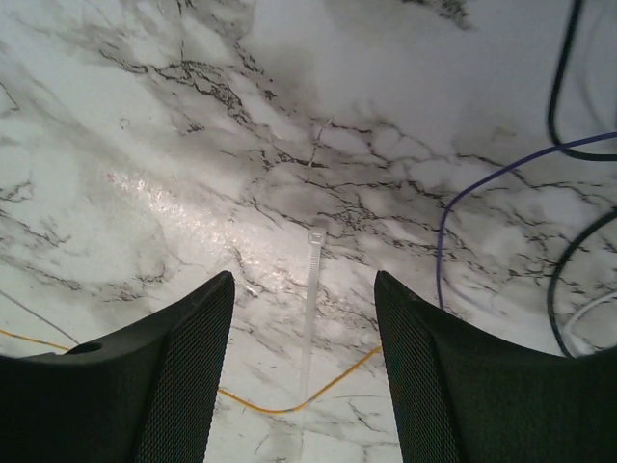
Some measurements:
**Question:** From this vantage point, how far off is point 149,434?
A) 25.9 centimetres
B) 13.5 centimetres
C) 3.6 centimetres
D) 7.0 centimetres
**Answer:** D

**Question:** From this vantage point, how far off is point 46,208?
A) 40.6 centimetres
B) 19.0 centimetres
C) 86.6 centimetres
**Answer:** B

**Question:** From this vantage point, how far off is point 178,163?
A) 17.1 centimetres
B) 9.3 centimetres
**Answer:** A

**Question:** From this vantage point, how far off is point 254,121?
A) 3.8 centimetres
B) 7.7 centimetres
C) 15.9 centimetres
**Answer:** C

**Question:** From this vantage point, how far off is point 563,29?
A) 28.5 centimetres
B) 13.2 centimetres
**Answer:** B

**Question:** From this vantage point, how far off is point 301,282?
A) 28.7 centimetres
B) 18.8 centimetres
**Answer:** B

